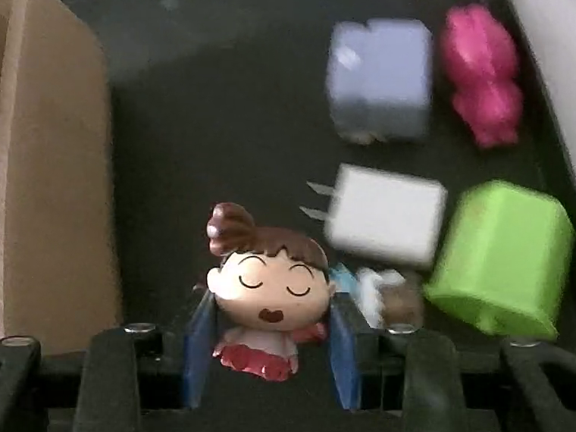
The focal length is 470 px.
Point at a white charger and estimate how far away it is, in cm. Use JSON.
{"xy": [386, 220], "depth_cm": 18.9}
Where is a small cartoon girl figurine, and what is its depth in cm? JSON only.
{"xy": [267, 289], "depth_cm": 11.9}
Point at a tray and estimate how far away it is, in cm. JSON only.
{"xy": [219, 31], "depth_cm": 24.7}
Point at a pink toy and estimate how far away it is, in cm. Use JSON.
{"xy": [481, 73], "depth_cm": 19.0}
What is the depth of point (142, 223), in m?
0.227
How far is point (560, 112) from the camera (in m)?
0.202
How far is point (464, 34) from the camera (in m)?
0.195
